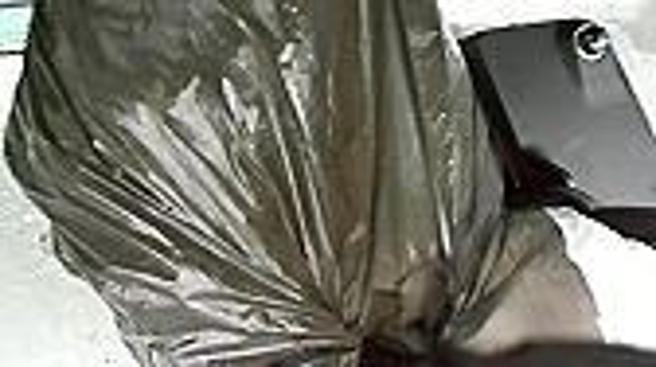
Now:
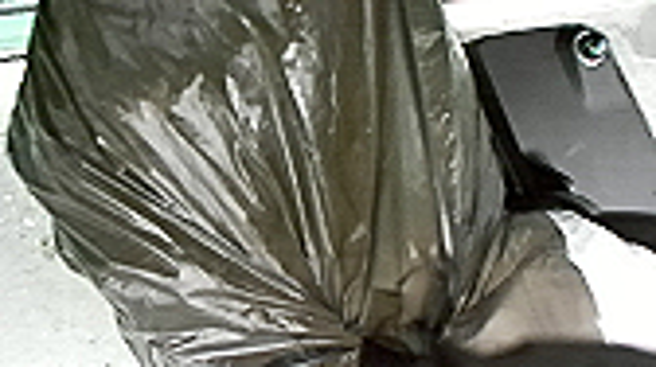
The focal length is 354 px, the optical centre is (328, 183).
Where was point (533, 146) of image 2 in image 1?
[532, 142]
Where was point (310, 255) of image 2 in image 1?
[309, 256]
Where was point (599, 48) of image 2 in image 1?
[599, 44]
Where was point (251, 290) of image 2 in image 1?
[249, 291]
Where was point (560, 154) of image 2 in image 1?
[560, 149]
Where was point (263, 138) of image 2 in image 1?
[260, 139]
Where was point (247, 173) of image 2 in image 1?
[243, 173]
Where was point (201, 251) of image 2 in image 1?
[201, 255]
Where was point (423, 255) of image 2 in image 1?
[422, 255]
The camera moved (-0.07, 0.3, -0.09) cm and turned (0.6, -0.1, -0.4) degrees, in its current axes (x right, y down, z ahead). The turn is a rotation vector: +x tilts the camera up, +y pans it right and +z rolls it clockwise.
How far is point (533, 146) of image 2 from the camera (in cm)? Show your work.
Match in image 1: (532, 142)
Lens distortion: small
Corrected for the turn = (532, 142) rotated by (-0.6, 0.1, 0.4) degrees = (533, 147)
Shift in y = 147 - 146 = 1 px, too small to triangulate
Depth: about 50.7 cm
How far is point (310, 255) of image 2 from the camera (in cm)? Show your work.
Match in image 1: (309, 256)
Lens distortion: small
Corrected for the turn = (309, 256) rotated by (-0.6, 0.1, 0.4) degrees = (309, 260)
Shift in y = 260 - 255 = 5 px, too small to triangulate
Depth: about 14.2 cm
